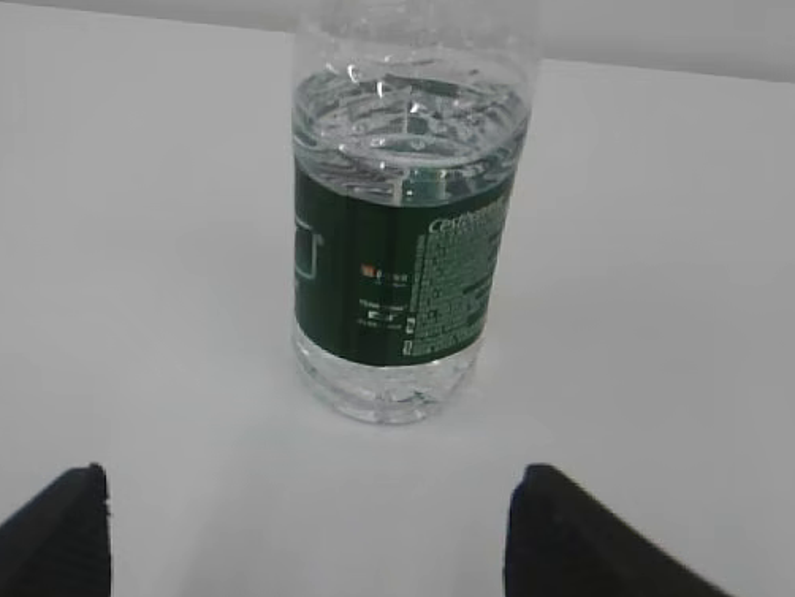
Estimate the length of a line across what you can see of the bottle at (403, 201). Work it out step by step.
Real size ≈ 5.4 cm
Opposite edges: (296, 201), (507, 201)
Size in pixels = 507 − 296 = 211 px
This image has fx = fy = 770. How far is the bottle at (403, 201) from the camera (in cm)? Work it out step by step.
Distance = focal length × real size / size in pixels = 770 × 5.4 / 211 = 19.7 cm
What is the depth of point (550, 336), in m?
0.274
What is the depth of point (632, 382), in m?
0.257
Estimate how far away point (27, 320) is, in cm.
27.2
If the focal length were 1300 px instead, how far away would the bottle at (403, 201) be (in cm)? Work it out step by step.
Distance = focal length × real size / size in pixels = 1300 × 5.4 / 211 = 33.3 cm
